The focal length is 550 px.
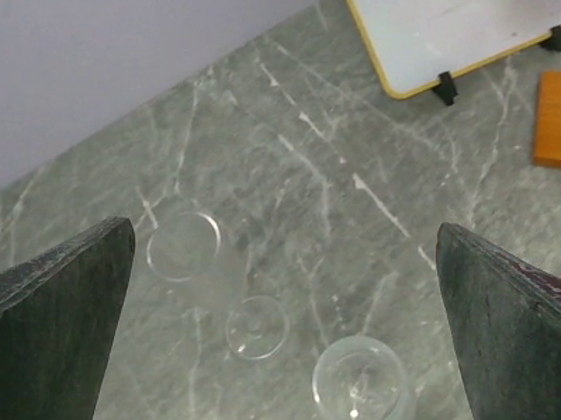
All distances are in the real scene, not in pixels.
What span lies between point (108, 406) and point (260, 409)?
0.156m

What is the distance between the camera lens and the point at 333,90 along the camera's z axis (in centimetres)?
69.0

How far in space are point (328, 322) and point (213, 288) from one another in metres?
0.126

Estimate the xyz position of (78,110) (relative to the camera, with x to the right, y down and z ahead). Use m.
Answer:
(-0.261, -0.129, 0.704)

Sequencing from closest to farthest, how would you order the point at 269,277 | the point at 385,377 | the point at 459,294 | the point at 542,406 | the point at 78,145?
1. the point at 542,406
2. the point at 459,294
3. the point at 385,377
4. the point at 269,277
5. the point at 78,145

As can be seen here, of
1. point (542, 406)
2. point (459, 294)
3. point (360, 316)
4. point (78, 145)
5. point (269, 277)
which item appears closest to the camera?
point (542, 406)

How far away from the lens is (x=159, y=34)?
2.230 ft

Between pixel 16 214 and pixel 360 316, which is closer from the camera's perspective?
pixel 360 316

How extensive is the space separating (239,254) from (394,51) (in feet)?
0.963

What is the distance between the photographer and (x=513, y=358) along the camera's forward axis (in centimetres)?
9.9

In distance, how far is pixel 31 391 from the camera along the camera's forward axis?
0.098m

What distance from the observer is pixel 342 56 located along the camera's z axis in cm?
71.3

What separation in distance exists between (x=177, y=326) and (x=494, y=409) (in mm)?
510

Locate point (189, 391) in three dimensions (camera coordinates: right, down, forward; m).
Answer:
(-0.090, 0.177, 0.556)

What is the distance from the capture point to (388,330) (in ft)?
1.775

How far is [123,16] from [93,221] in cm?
24.9

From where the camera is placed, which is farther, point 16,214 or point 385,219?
point 16,214

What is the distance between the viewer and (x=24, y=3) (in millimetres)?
568

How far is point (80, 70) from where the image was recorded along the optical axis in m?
0.662

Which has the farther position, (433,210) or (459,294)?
(433,210)

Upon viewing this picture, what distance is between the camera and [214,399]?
547 millimetres

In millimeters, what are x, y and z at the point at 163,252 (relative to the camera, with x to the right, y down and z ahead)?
(-130, 46, 622)
